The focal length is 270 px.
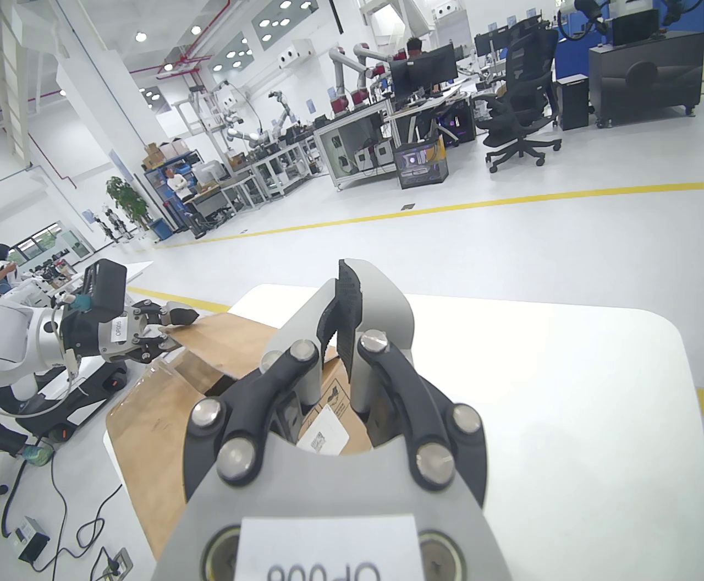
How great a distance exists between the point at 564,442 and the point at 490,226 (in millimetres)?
1588

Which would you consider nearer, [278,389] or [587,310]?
[278,389]

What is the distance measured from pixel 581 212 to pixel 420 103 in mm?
1835

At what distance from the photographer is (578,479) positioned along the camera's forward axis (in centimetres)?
23.8

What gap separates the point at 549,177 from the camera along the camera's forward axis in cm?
175.4

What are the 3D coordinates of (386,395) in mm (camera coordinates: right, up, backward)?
(13, -34, -76)

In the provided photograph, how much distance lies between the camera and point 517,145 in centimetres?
205.9

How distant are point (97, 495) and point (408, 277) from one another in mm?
1962

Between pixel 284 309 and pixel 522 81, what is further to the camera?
pixel 522 81

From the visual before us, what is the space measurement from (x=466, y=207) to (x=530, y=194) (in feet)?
1.351

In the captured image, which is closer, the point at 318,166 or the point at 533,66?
the point at 533,66

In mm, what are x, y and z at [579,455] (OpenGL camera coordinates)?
(257, -192, -253)

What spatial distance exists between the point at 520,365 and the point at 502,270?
1091mm

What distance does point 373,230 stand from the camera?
7.195 ft

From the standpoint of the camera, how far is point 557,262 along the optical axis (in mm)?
1180

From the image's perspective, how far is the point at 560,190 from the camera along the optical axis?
160.0 centimetres

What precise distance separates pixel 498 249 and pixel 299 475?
64.26 inches

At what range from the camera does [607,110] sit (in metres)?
1.937

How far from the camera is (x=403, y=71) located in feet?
7.989

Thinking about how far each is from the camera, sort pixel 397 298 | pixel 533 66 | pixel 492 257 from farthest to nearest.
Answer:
pixel 533 66 > pixel 492 257 > pixel 397 298

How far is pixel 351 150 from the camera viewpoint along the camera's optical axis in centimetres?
327.4

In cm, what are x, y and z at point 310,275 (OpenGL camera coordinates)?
(-24.7, 2.0, -203.4)

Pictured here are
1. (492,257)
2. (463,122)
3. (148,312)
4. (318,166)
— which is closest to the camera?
(148,312)
